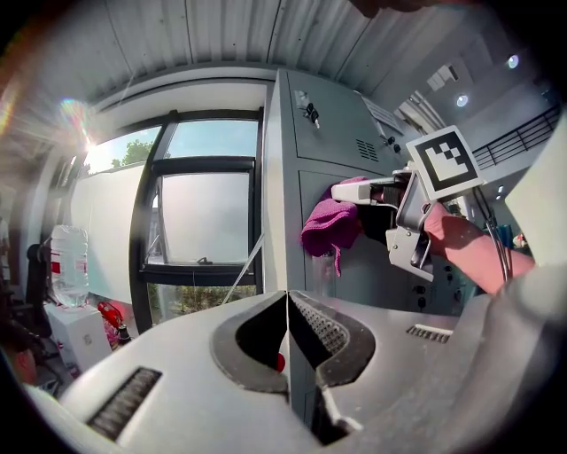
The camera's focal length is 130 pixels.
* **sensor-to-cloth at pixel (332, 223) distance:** 172 mm.
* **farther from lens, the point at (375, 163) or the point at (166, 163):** The point at (166, 163).
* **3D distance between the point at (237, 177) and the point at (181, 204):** 518 mm.
